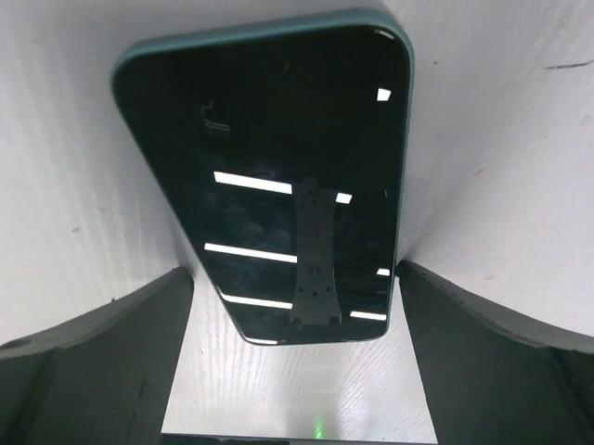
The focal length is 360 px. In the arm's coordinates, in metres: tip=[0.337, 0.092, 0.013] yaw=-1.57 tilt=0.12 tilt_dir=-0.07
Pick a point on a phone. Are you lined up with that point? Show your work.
Phone: pixel (270, 139)
Where the gripper would land: (294, 270)
Offset right in the picture: about -0.006 m
Offset up in the picture: about 0.068 m
Picture right, in the arm's axes = (cos(yaw), sin(yaw)) = (cos(-1.57), sin(-1.57)) = (0.001, -1.000)
Picture up, in the arm's axes = (-sin(yaw), cos(yaw)) = (1.000, 0.001)
Move = offset right * picture right + offset up * picture up = -0.006 * (0.001, -1.000) + 0.068 * (1.000, 0.001) = (0.068, 0.006) m
Goal = tip + move = (0.337, 0.092) + (0.068, 0.006) = (0.405, 0.098) m
Distance to move = sqrt(0.068^2 + 0.006^2) = 0.068 m
Lined up (within 0.02 m)? 0.068 >= 0.02, so no
